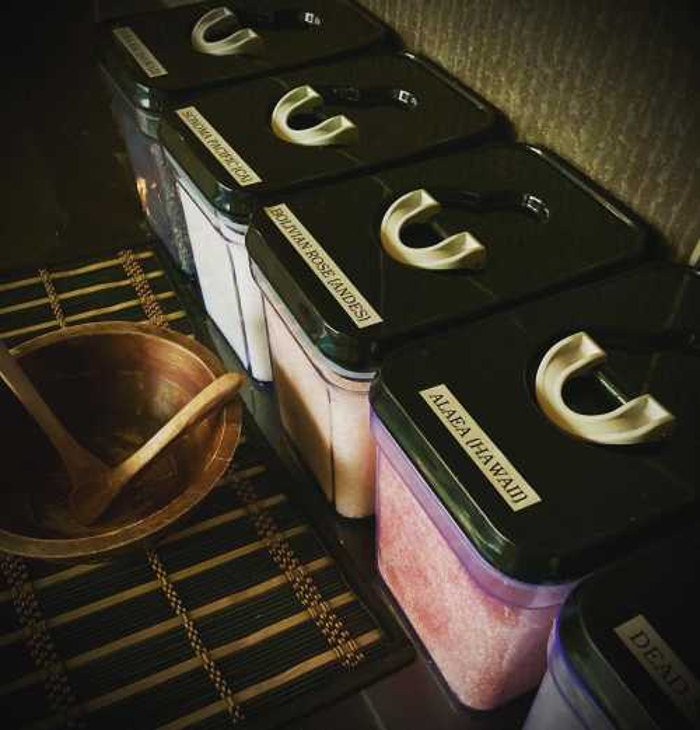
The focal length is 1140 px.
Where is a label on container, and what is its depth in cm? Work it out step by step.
Pixel: (324, 266)
Edge pixels: (272, 206), (373, 324)
Span in the image = √((373 − 272)² + (324 − 206)²) = 155 px
Real span ≈ 7.3 cm
Distance from the camera = focal length × real span ÷ span in the image = 1140 × 7.3 ÷ 155 = 53.7 cm
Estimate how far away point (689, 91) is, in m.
0.529
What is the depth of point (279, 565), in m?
0.599
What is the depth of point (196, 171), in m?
0.612
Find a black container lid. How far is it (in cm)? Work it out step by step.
Pixel: (443, 293)
Edge pixels: (272, 282), (619, 209)
Span in the image = √((619 − 272)² + (282 − 209)²) = 355 px
Real span ≈ 17.2 cm
Distance from the camera = focal length × real span ÷ span in the image = 1140 × 17.2 ÷ 355 = 55.2 cm
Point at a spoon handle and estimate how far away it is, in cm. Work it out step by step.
Pixel: (178, 426)
Edge pixels: (112, 482), (238, 374)
Span in the image = √((238 − 112)² + (482 − 374)²) = 166 px
Real span ≈ 8.1 cm
Distance from the camera = focal length × real span ÷ span in the image = 1140 × 8.1 ÷ 166 = 55.6 cm
